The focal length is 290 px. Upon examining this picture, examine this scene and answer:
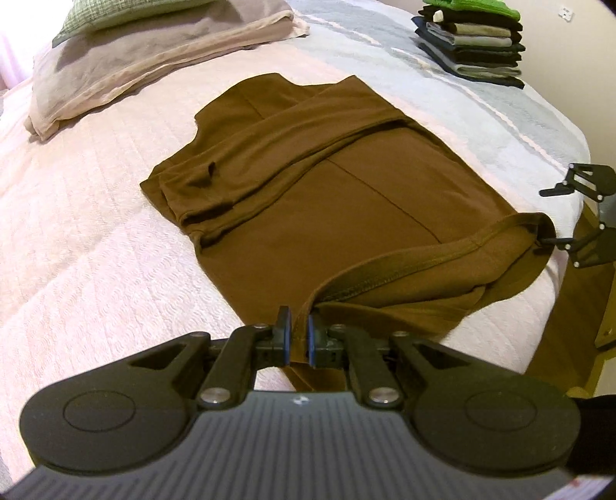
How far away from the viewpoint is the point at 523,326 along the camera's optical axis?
25.5 centimetres

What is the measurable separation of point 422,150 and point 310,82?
271 mm

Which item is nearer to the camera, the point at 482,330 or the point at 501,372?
the point at 501,372

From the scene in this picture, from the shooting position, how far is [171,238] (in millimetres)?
292

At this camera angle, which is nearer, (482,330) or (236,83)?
(482,330)

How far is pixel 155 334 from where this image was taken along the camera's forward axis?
23.6 cm

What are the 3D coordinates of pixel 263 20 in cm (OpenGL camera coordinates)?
(-11.6, 61.3, -56.0)

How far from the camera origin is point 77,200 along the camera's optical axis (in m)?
0.321

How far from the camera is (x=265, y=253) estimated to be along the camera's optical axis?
0.288m

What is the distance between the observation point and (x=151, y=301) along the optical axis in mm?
253

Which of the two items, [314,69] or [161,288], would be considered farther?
[314,69]

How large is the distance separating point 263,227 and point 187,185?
11.9 cm

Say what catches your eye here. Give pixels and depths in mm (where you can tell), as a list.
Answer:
- large brown garment [327, 200]: 328 mm
- beige folded blanket [153, 57]: 464 mm
- pale quilted bed [96, 262]: 271 mm
- green pillow [127, 12]

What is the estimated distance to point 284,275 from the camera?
0.275 meters

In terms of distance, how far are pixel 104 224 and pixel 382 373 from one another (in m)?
0.370

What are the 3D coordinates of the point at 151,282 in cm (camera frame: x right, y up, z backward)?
(-16.1, -3.0, -26.3)

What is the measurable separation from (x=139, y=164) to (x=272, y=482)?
0.440 metres

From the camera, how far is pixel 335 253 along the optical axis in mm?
288
